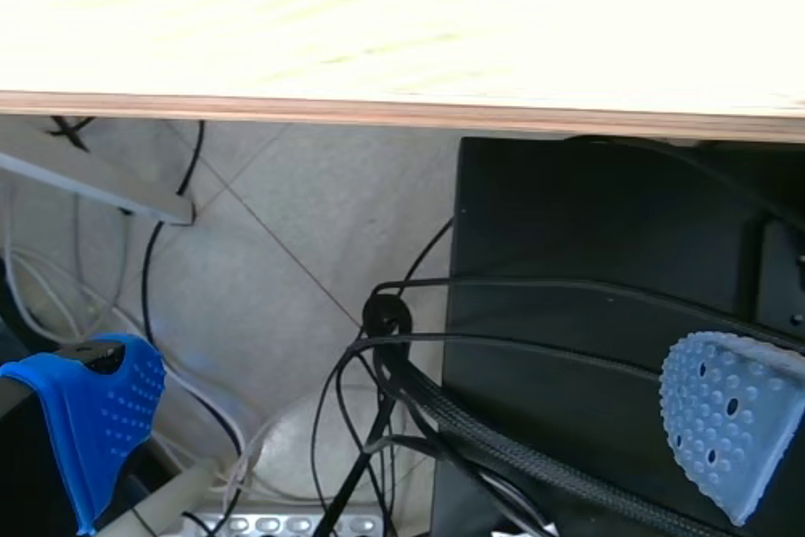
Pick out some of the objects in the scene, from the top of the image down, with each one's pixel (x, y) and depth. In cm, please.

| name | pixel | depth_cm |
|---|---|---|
| white cable | [122, 219] | 88.3 |
| white cable | [245, 467] | 86.5 |
| white cable | [273, 496] | 87.6 |

